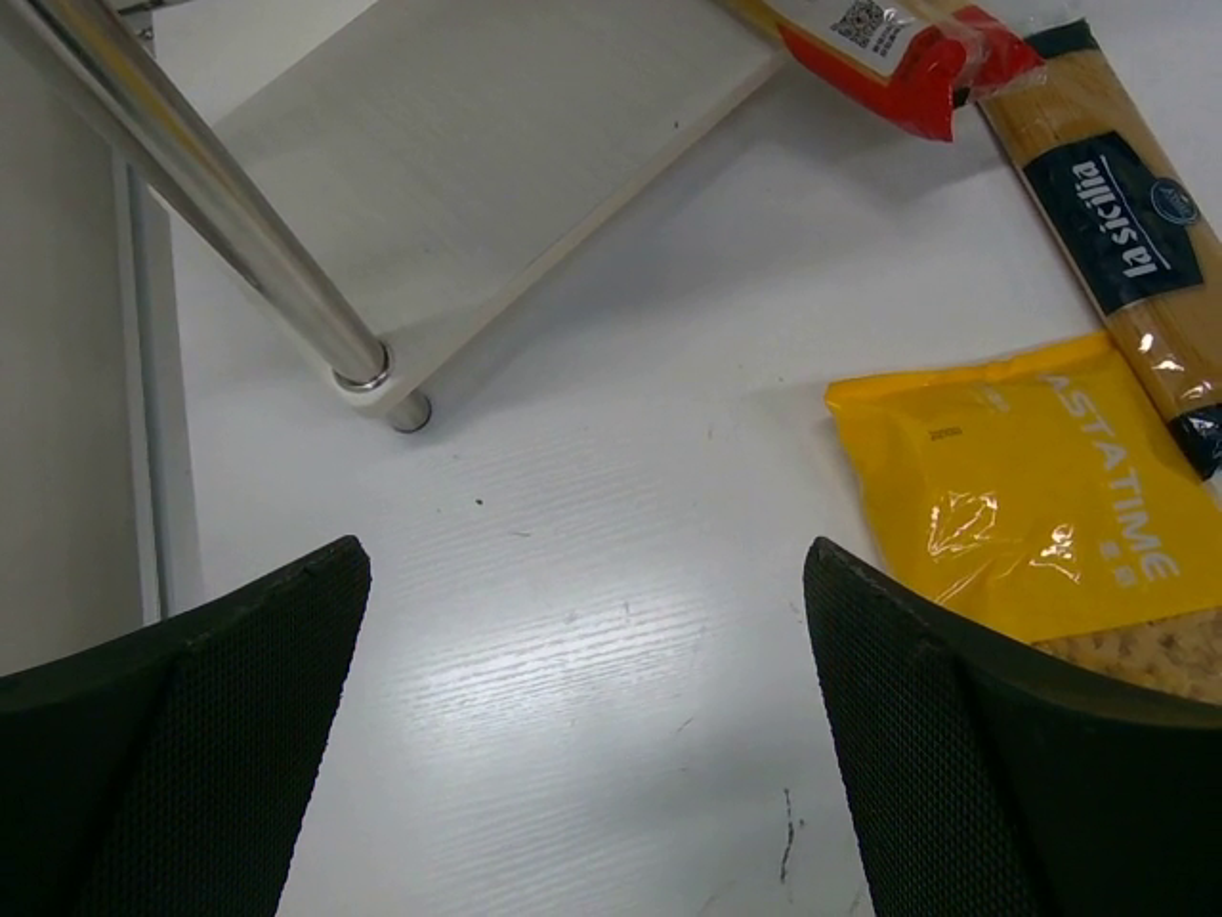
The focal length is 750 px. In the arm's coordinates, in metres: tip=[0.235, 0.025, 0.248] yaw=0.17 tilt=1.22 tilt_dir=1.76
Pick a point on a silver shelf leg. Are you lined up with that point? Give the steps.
Silver shelf leg: pixel (79, 42)
Where the gripper would land if lowered straight down: (635, 656)
Offset right in the image ≈ -0.120 m
Offset up in the image ≈ 0.119 m
Image right, in the arm's axes = (cos(yaw), sin(yaw)) = (cos(0.17), sin(0.17)) = (0.986, 0.169)
Image up, in the arm's axes = (-sin(yaw), cos(yaw)) = (-0.169, 0.986)
Move = offset right · image right + offset up · image up = -0.120 · (0.986, 0.169) + 0.119 · (-0.169, 0.986) = (-0.138, 0.097) m
Goal = tip + move = (0.235, 0.025) + (-0.138, 0.097) = (0.097, 0.122) m
Distance to move = √((-0.138)² + 0.097²) = 0.169 m
Lined up (within 0.02 m)? 0.169 ≥ 0.02, so no
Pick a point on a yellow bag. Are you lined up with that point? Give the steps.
Yellow bag: pixel (1037, 505)
Where the gripper would land if lowered straight down: (635, 656)
Offset right in the image ≈ 0.184 m
Offset up in the image ≈ 0.061 m
Image right, in the arm's axes = (cos(yaw), sin(yaw)) = (cos(0.17), sin(0.17)) = (0.986, 0.169)
Image up, in the arm's axes = (-sin(yaw), cos(yaw)) = (-0.169, 0.986)
Move = offset right · image right + offset up · image up = 0.184 · (0.986, 0.169) + 0.061 · (-0.169, 0.986) = (0.171, 0.091) m
Goal = tip + move = (0.235, 0.025) + (0.171, 0.091) = (0.406, 0.116) m
Distance to move = √(0.171² + 0.091²) = 0.194 m
Lined up (within 0.02 m)? 0.194 ≥ 0.02, so no
